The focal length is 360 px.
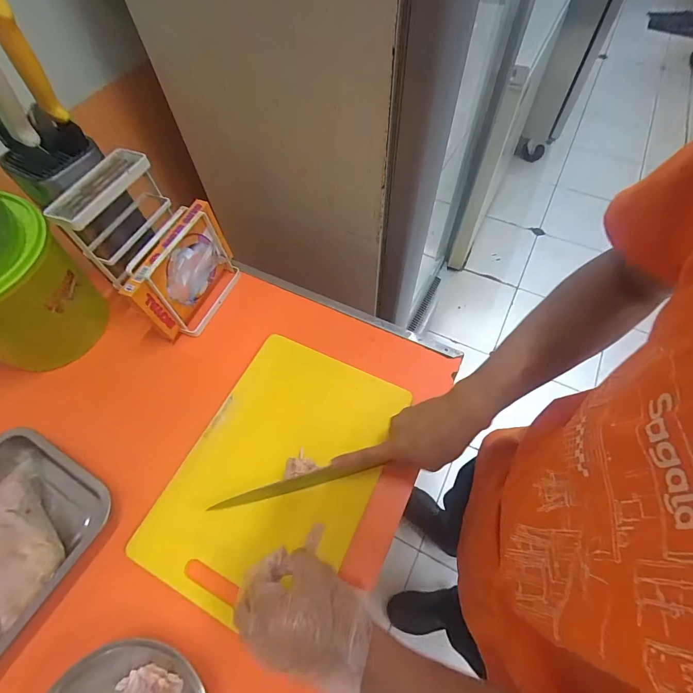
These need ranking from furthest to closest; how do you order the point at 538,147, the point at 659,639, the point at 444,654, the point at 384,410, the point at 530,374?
1. the point at 538,147
2. the point at 444,654
3. the point at 384,410
4. the point at 530,374
5. the point at 659,639

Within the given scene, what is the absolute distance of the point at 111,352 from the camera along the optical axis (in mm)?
625

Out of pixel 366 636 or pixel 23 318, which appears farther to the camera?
pixel 23 318

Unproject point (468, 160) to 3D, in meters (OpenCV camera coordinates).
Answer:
(0.388, -0.590, 1.153)

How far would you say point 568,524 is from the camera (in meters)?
0.283

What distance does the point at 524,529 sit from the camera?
1.061 feet

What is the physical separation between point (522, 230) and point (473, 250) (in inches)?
15.57

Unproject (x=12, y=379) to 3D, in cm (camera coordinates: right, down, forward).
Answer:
(-53.2, 5.3, 58.0)

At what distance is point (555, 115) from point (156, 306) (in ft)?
8.036

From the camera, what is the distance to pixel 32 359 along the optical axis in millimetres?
593

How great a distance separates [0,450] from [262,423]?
350 mm

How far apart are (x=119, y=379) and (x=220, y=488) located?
0.286m

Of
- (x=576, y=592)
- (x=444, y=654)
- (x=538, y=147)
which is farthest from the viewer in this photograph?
(x=538, y=147)

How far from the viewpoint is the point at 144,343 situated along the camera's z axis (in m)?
0.635

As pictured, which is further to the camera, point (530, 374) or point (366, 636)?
point (530, 374)

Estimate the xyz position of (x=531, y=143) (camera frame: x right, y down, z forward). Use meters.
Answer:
(1.118, -1.230, 2.201)

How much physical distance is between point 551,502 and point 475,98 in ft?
3.413

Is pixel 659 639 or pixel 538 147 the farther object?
pixel 538 147

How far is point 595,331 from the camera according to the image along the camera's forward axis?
0.394 m

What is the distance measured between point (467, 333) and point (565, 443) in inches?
51.67

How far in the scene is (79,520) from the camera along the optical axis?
19.30 inches

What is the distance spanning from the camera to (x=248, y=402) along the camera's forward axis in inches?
20.60

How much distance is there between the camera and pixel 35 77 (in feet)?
1.418
